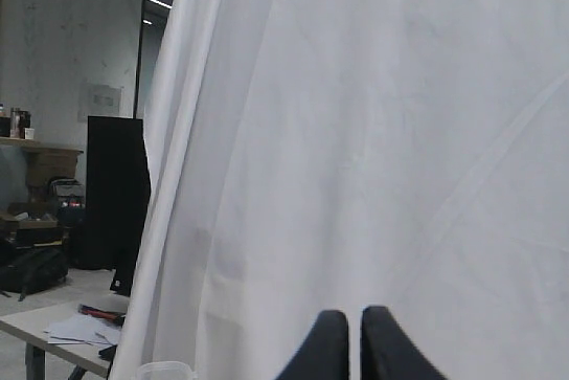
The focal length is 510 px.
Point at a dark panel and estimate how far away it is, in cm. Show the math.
Pixel: (115, 194)
Opposite edges: (103, 268), (124, 118)
Size in pixels = √((124 - 103)² + (268 - 118)²) = 151 px
True size ≈ 37.3 cm
Distance = focal length · true size / size in pixels = 510 · 37.3 / 151 = 126.0 cm
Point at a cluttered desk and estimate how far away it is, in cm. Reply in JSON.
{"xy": [47, 332], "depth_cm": 124.8}
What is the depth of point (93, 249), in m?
1.295
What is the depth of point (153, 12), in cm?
493.2
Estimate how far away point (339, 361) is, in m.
0.091
